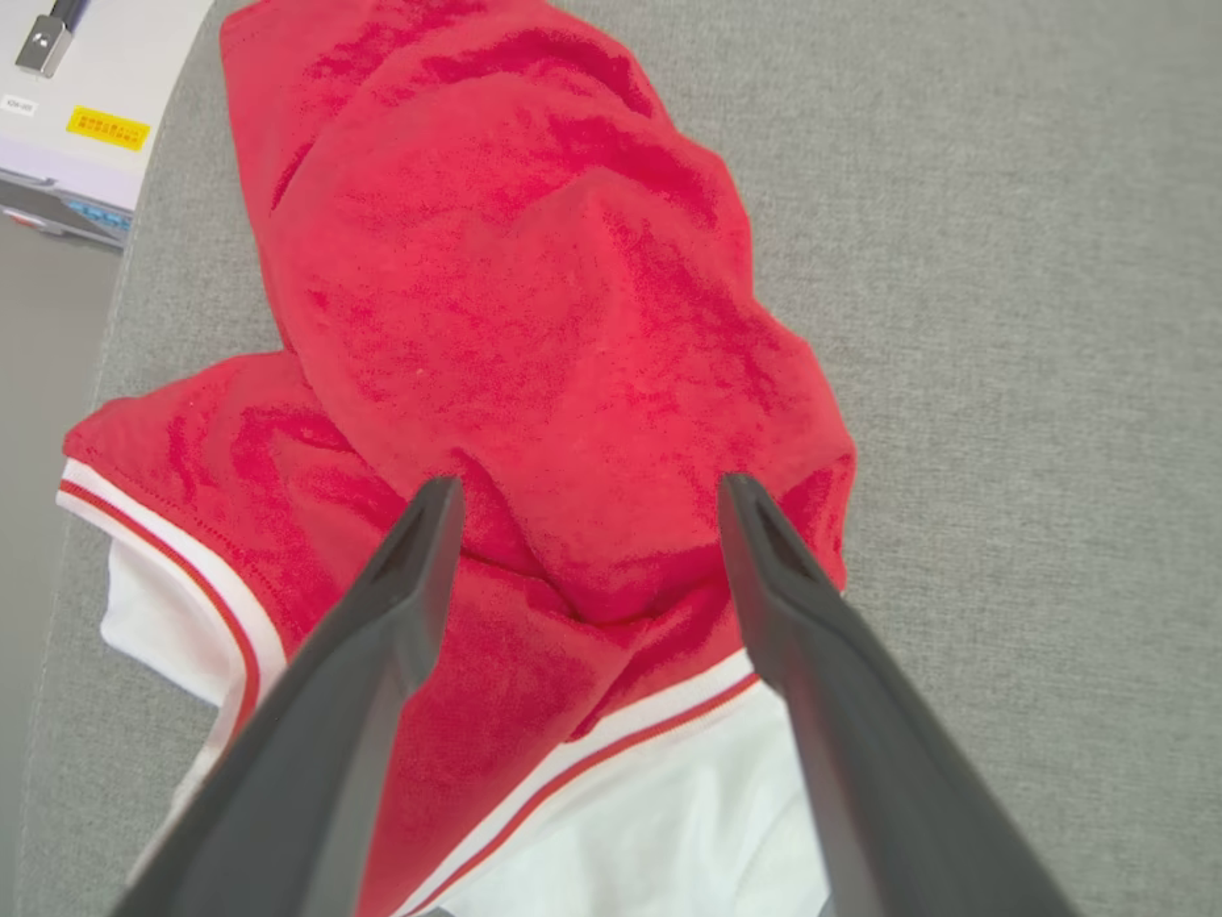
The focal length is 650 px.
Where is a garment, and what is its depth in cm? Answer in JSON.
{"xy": [539, 350], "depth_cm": 15.6}
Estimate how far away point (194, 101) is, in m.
0.248
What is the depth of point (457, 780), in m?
0.154
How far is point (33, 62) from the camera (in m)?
0.444
